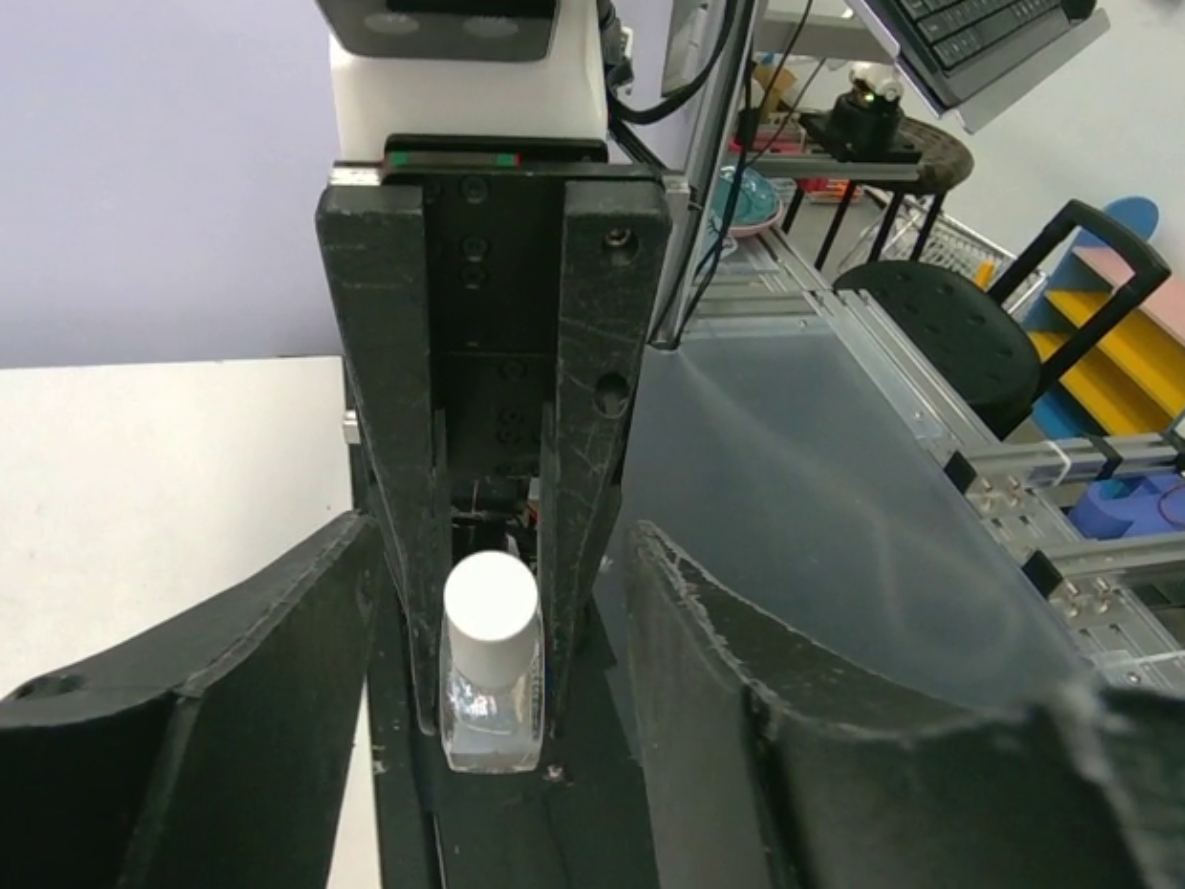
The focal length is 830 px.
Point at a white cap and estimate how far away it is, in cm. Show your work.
Location: (492, 593)
Edges: (448, 621), (536, 617)
Span in pixels = sqrt((536 - 448)**2 + (621 - 617)**2) = 88 px
Physical span ~ 1.4 cm
Distance from the camera = focal length * physical span / span in pixels = 830 * 1.4 / 88 = 13.2 cm
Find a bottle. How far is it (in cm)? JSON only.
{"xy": [492, 673], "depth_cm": 14.4}
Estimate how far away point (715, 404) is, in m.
0.81
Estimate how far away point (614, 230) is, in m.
0.17
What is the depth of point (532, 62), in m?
0.17
